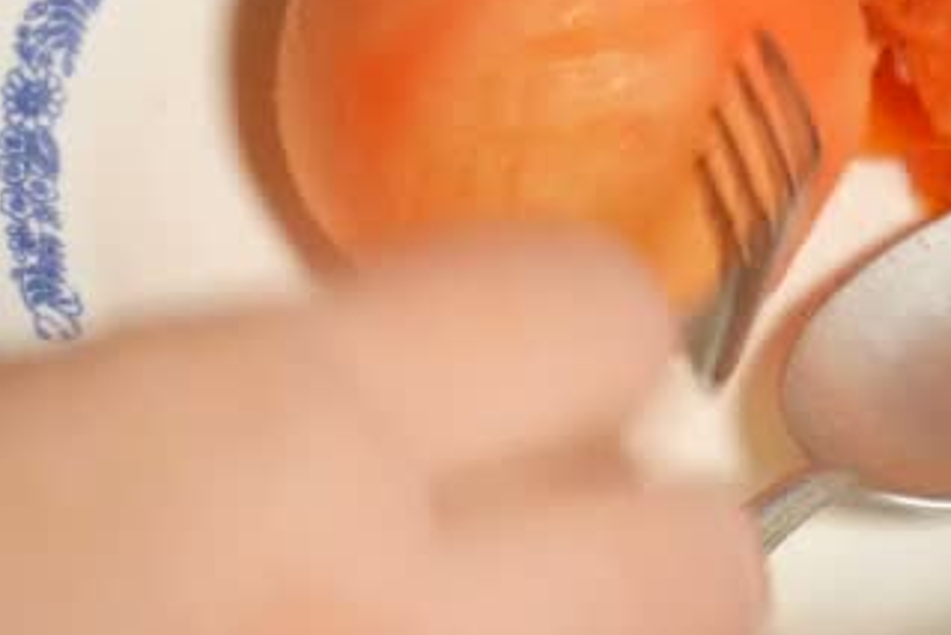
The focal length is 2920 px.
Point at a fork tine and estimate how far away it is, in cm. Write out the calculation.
Location: (746, 189)
Edge pixels: (737, 76), (758, 260)
Size in pixels = sqrt((758 - 737)^2 + (260 - 76)^2) = 185 px
Actual size: about 2.6 cm
Distance from the camera = focal length * actual size / size in pixels = 2920 * 2.6 / 185 = 41.0 cm
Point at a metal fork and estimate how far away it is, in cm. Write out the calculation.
Location: (752, 198)
Edge pixels: (716, 386), (776, 43)
Size in pixels = sqrt((776 - 716)^2 + (386 - 43)^2) = 348 px
Actual size: about 4.9 cm
Distance from the camera = focal length * actual size / size in pixels = 2920 * 4.9 / 348 = 41.1 cm
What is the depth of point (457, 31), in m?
0.408
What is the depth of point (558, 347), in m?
0.281
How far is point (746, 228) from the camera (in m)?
0.413
